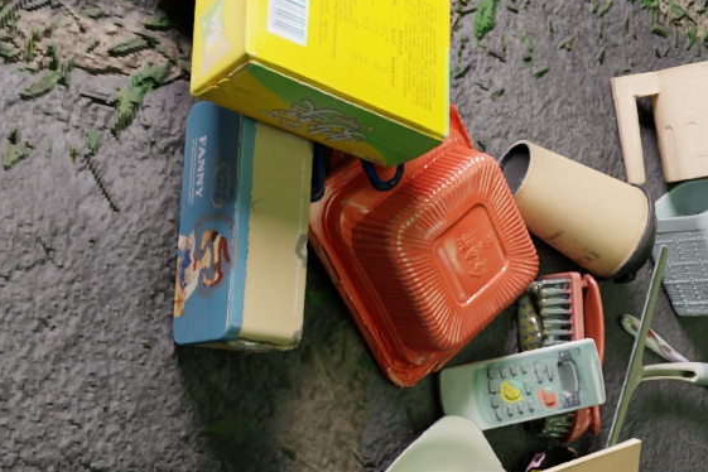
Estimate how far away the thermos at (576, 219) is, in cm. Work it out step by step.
Opposite edges: (500, 166), (654, 231)
True size parallel to the image plane ≈ 14.4 cm
Size in the image = √((654 - 500)² + (231 - 166)²) = 167 px
Focal length ≈ 1160 px
Distance from the camera = focal length × true size / size in the image = 1160 × 14.4 / 167 = 100.0 cm
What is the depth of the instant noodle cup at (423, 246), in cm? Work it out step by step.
Opposite edges: (342, 165), (450, 361)
True size parallel to the image plane ≈ 17.2 cm
Size in the image = √((450 - 342)² + (361 - 165)²) = 224 px
Distance from the camera = focal length × true size / size in the image = 1160 × 17.2 / 224 = 89.1 cm
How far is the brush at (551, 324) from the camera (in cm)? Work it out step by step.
Opposite edges: (563, 272), (563, 443)
True size parallel to the image plane ≈ 14.8 cm
Size in the image = 443 - 272 = 171 px
Distance from the camera = focal length × true size / size in the image = 1160 × 14.8 / 171 = 100.4 cm
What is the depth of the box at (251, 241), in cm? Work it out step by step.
Opposite edges: (247, 116), (233, 349)
True size parallel to the image plane ≈ 15.7 cm
Size in the image = √((247 - 233)² + (349 - 116)²) = 233 px
Distance from the camera = focal length × true size / size in the image = 1160 × 15.7 / 233 = 78.2 cm
